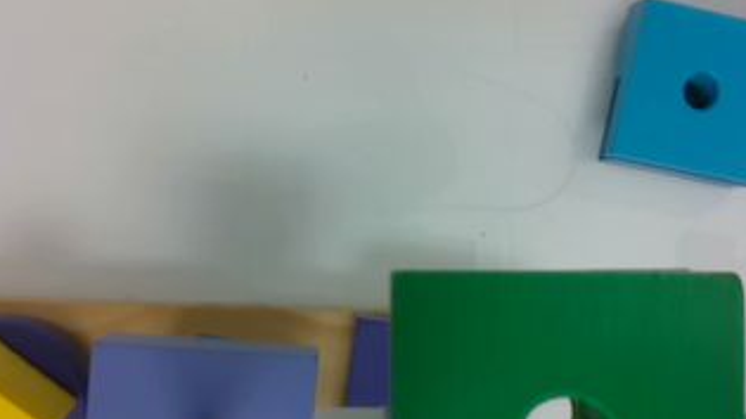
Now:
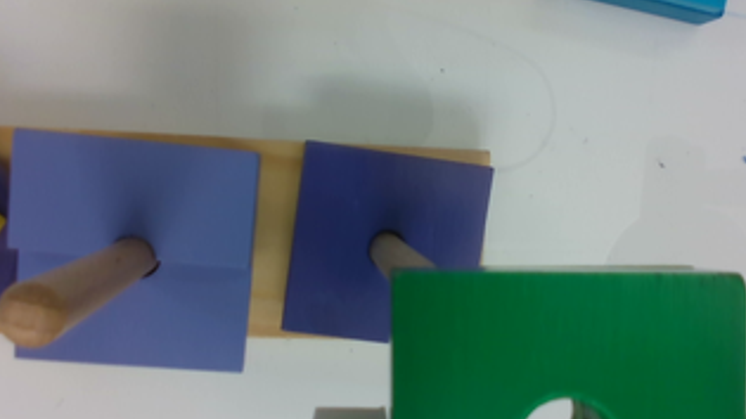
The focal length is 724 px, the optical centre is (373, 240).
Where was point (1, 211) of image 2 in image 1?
[73, 393]
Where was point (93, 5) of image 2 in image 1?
[158, 183]
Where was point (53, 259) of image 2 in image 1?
out of view
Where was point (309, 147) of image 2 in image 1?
[359, 324]
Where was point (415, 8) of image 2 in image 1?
[457, 178]
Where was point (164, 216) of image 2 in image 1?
[229, 417]
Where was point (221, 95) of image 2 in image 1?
[275, 262]
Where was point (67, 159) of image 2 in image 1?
[141, 367]
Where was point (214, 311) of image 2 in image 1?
out of view
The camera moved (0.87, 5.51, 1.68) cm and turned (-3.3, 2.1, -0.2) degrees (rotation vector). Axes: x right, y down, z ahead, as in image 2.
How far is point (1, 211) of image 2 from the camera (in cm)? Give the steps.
Same point in image 1: (73, 393)
Lens distortion: small
Corrected for the turn = (73, 393) rotated by (3.3, -2.1, 0.2) degrees = (44, 351)
Disparity in y = 351 - 211 = 140 px
Pixels from centre = 351 - 240 = 111 px
Depth = (focal length · move down - pixels from centre · move ahead) / disparity = (724 · 5.51 - 111 · 1.68) / 140 = (3989.24 - 186.48) / 140 = 3802.76 / 140 = 27.2 cm
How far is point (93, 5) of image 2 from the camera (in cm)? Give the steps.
Same point in image 1: (158, 183)
Lens distortion: small
Corrected for the turn = (158, 183) rotated by (3.3, -2.1, 0.2) degrees = (128, 139)
Disparity in y = 139 - 5 = 134 px
Pixels from centre = 139 - 240 = -101 px
Depth = (focal length · move down - pixels from centre · move ahead) / disparity = (724 · 5.51 - (-101) · 1.68) / 134 = (3989.24 - (-169.68)) / 134 = 4158.92 / 134 = 31.0 cm
